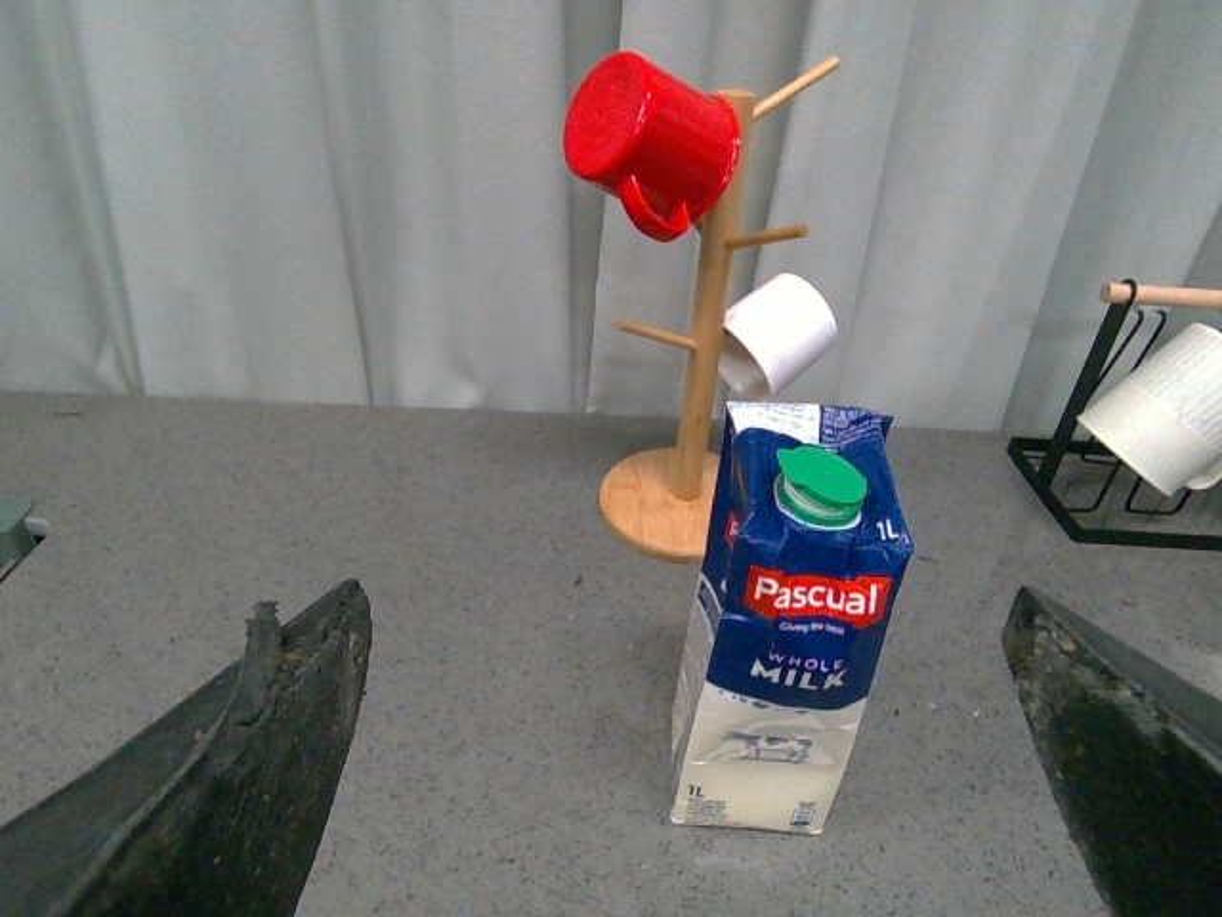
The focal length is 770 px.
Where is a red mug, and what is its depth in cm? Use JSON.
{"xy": [655, 142], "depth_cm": 38.0}
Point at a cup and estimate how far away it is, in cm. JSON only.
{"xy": [1159, 419], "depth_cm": 51.5}
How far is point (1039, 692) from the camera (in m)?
0.09
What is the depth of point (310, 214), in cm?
60.5
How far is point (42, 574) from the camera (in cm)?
49.3
